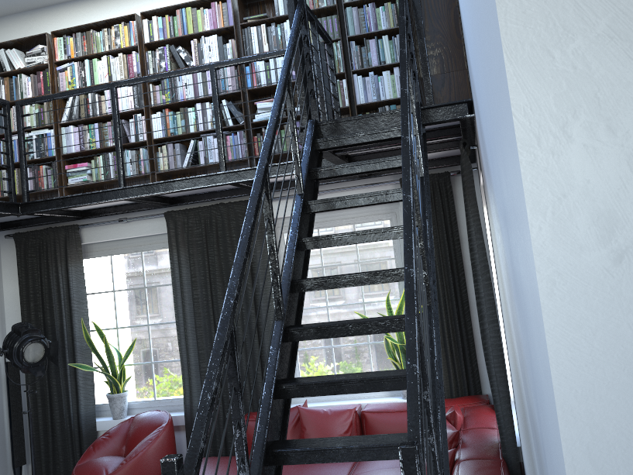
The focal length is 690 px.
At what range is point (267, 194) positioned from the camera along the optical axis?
265 cm

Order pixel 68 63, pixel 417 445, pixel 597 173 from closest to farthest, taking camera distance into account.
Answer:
pixel 597 173 < pixel 417 445 < pixel 68 63

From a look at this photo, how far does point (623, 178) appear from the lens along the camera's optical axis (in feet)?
3.29

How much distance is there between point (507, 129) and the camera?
1.19 metres

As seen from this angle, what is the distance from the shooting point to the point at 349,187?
5706mm

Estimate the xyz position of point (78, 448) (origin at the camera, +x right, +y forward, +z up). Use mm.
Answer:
(-2102, 6174, -1856)

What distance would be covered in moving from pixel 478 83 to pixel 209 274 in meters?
3.98

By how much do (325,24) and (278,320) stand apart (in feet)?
11.8

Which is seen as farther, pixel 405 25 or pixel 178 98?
pixel 178 98

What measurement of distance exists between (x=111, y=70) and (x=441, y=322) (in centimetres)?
359

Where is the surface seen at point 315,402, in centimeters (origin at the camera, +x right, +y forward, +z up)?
(-1, 594, -140)

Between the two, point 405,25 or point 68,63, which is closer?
point 405,25

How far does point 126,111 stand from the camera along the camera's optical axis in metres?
5.95

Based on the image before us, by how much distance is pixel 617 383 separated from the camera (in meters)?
1.00

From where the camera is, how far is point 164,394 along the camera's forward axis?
20.7 ft

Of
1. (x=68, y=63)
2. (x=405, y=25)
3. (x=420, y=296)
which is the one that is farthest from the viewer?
(x=68, y=63)

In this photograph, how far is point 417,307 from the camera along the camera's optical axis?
6.40 ft

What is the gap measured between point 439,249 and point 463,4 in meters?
2.94

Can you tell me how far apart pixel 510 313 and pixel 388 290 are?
3362 mm

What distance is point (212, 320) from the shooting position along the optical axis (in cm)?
592

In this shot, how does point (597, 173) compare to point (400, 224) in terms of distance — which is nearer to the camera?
point (597, 173)

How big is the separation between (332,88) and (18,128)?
8.53 feet

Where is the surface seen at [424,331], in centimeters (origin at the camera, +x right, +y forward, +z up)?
(35, 226, -30)
